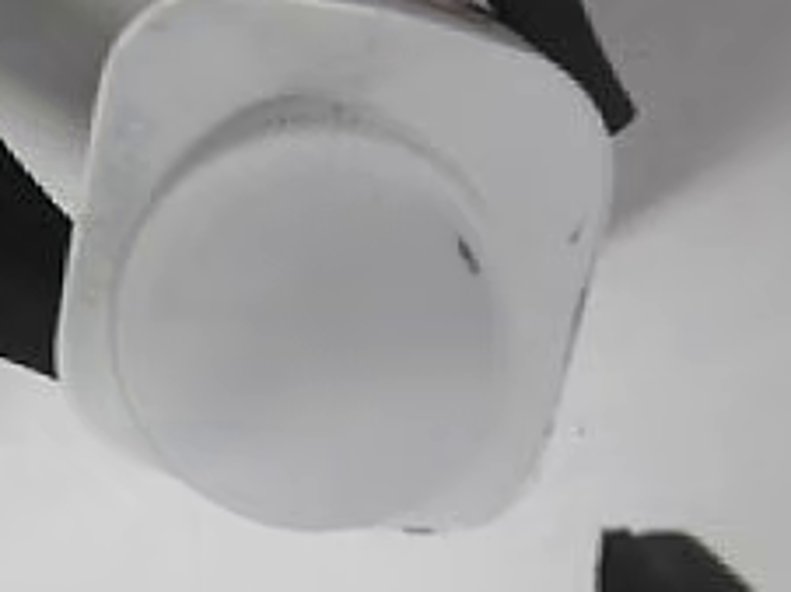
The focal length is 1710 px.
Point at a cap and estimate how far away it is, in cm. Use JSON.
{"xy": [299, 267], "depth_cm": 16.9}
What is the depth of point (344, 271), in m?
0.169
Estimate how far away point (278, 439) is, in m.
0.172
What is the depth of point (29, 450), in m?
0.299
